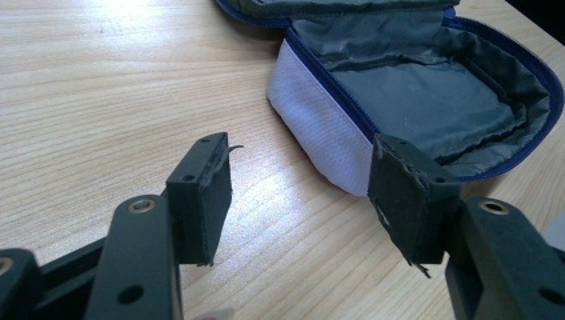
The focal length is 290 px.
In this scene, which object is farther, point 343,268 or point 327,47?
point 327,47

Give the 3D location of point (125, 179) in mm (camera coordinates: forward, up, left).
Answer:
(134, -9, 73)

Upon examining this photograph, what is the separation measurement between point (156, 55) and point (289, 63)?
0.084 meters

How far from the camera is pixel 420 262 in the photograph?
84mm

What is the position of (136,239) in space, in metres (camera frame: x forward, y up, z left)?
(0.061, -0.017, 0.031)

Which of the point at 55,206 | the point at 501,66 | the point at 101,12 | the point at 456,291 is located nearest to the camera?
the point at 456,291

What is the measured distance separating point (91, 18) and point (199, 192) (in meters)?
0.177

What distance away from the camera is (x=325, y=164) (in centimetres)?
15.6

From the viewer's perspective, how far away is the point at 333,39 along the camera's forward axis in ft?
0.697

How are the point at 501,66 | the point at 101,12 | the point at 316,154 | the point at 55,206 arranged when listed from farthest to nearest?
1. the point at 501,66
2. the point at 101,12
3. the point at 316,154
4. the point at 55,206

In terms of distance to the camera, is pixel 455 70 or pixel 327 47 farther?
pixel 455 70

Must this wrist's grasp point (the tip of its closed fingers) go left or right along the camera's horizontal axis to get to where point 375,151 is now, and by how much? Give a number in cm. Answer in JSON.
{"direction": "right", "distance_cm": 3.0}

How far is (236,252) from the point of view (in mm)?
131

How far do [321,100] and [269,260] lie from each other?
0.085 m

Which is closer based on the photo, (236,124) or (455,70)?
(236,124)

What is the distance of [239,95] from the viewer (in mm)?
182

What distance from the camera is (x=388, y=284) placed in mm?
144

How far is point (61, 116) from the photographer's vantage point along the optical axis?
0.464 feet

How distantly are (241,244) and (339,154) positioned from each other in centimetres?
6.6

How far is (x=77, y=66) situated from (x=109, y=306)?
0.161 metres

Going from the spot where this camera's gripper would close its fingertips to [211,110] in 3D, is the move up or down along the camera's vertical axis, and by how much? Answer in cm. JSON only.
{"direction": "up", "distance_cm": 2.5}

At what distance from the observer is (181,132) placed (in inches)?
6.14

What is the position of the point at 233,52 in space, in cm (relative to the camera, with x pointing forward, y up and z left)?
(20.2, 7.5, 3.4)

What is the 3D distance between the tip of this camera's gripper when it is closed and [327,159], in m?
0.051

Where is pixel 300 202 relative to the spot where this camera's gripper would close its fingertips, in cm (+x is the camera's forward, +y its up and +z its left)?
(4.7, -2.7, -0.5)

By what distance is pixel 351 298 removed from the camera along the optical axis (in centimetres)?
13.5

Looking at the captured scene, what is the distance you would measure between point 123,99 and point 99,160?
3.9cm
